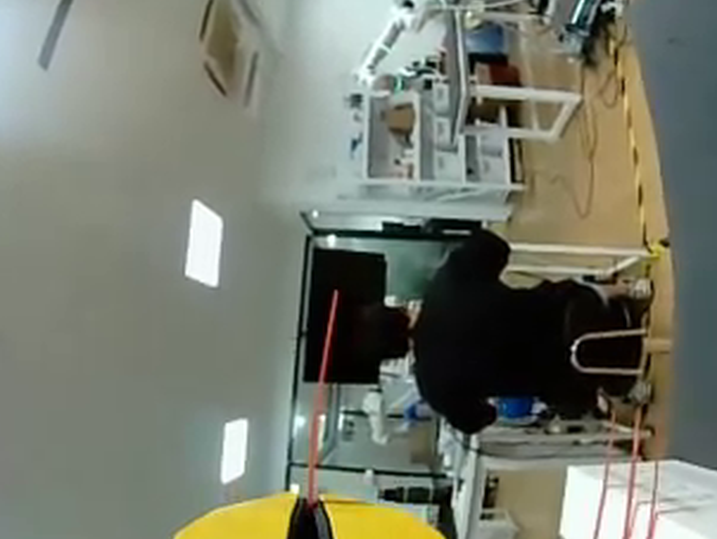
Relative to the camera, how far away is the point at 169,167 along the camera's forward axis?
3145mm

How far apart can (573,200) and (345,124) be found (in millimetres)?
2676

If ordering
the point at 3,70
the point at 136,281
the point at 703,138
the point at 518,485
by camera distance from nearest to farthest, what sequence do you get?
the point at 703,138, the point at 3,70, the point at 136,281, the point at 518,485

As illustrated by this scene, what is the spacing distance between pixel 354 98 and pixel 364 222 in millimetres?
1486

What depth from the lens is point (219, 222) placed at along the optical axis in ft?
13.196

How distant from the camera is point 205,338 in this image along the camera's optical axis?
12.623 ft

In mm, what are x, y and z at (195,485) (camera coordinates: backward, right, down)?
(-3674, -1304, 1772)

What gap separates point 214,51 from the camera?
3.663m

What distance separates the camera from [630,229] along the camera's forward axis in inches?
80.76

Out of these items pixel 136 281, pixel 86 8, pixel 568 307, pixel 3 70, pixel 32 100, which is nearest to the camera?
pixel 568 307

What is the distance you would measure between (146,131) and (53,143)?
0.871 m

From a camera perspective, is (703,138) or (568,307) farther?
(568,307)

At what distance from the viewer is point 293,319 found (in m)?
6.031

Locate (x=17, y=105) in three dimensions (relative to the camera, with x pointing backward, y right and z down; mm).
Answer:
(-1701, -1438, -721)

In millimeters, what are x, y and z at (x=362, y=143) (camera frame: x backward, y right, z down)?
(-4689, 45, -1200)

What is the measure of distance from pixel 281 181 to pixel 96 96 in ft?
9.207

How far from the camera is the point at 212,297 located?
393.2 centimetres

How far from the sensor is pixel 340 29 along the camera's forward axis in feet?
16.107

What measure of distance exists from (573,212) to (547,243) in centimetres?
63.6

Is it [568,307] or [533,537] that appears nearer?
[568,307]

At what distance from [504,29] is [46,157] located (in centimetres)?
448.6

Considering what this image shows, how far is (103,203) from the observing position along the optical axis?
95.93 inches
